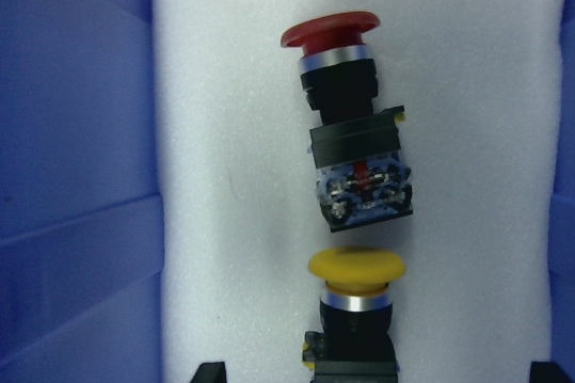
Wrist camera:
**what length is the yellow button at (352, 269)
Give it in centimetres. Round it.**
4

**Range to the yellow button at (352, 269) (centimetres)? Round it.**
19

